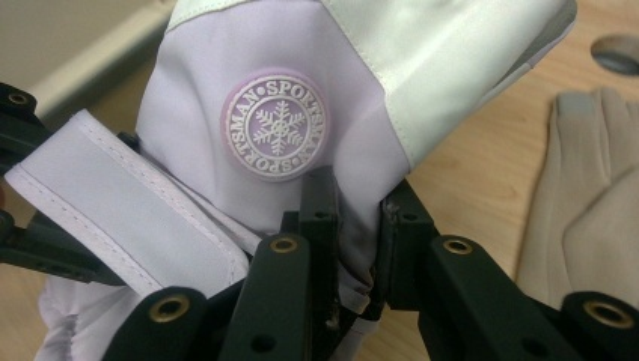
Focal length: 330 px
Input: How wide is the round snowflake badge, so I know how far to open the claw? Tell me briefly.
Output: About 1.0 in, judging by the image.
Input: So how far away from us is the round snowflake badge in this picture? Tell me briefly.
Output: Somewhere near 3.3 in.
